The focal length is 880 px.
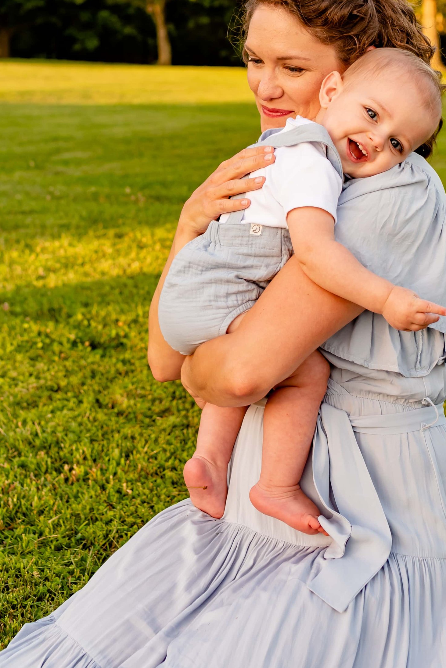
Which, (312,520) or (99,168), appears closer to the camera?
(312,520)

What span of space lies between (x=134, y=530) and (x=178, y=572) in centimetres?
106

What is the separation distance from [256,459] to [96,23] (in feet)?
125

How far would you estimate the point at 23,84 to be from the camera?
20638 millimetres

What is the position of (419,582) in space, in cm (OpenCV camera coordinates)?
(45, 57, 208)

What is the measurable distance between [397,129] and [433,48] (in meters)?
0.52

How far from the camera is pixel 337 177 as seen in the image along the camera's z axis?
1.86m

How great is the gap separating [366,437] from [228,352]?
15.7 inches

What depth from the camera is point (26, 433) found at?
12.6 ft

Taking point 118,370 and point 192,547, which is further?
point 118,370

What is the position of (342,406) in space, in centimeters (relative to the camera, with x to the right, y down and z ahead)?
(27, 16, 204)

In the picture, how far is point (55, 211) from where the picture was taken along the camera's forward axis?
7.85 meters

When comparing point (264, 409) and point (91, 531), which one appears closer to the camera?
point (264, 409)

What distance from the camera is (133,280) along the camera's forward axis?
19.1 feet

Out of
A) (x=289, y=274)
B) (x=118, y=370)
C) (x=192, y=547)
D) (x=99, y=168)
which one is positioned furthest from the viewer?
(x=99, y=168)

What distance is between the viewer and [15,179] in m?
9.42

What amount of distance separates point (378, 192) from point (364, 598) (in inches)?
35.2

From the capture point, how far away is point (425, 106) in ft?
6.26

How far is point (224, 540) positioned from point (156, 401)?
2009mm

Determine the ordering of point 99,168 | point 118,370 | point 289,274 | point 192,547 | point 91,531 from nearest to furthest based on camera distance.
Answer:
point 289,274, point 192,547, point 91,531, point 118,370, point 99,168

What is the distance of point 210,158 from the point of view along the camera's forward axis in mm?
10679

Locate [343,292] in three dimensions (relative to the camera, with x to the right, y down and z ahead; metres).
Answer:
(0.24, -0.08, 1.77)

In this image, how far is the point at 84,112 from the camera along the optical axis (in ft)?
51.1
